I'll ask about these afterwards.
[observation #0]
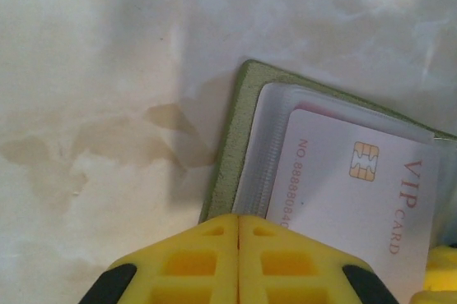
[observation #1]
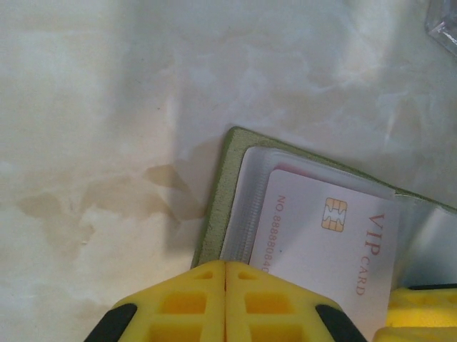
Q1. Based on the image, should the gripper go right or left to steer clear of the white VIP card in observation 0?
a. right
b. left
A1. b.

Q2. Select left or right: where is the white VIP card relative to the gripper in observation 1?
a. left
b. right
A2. b.

